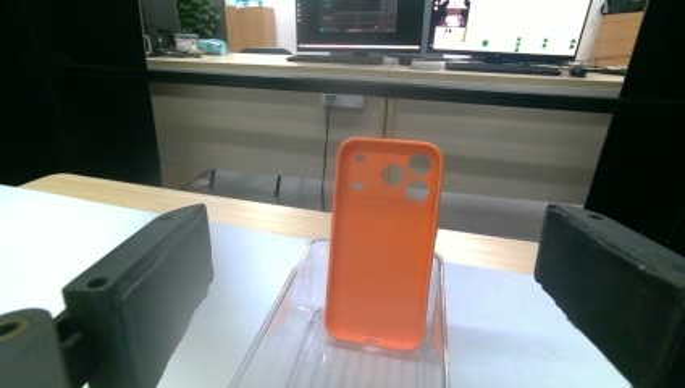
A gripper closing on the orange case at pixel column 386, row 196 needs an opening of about 7.5 cm.
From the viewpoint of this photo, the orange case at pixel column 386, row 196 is 25.5 cm away.
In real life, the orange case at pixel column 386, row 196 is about 15.3 cm long.
